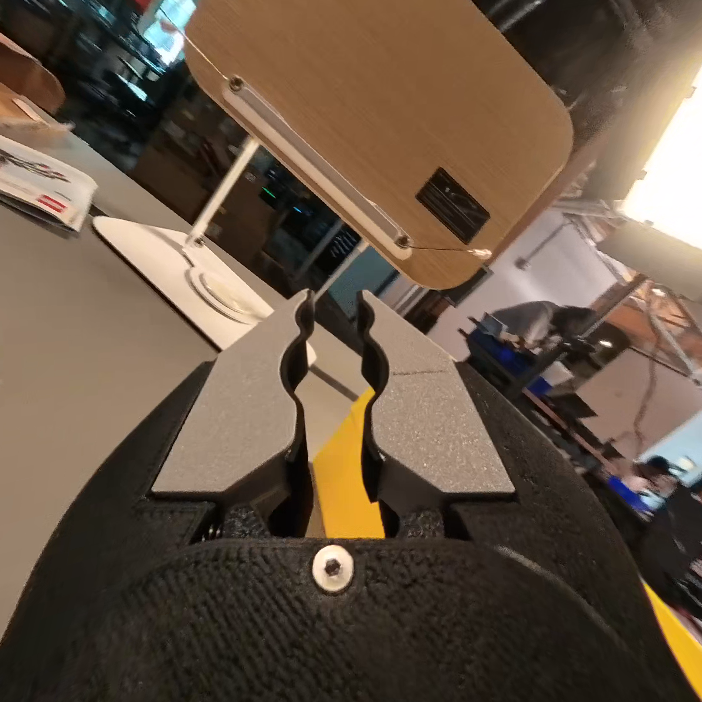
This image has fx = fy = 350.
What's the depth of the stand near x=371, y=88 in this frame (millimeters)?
about 303 mm
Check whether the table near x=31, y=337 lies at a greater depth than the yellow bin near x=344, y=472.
no
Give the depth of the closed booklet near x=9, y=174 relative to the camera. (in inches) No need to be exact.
about 9 in
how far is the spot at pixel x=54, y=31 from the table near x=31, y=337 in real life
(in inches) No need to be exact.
about 184 in
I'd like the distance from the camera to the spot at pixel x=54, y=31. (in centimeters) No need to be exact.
about 282 cm
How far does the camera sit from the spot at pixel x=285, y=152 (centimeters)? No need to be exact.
about 29 cm
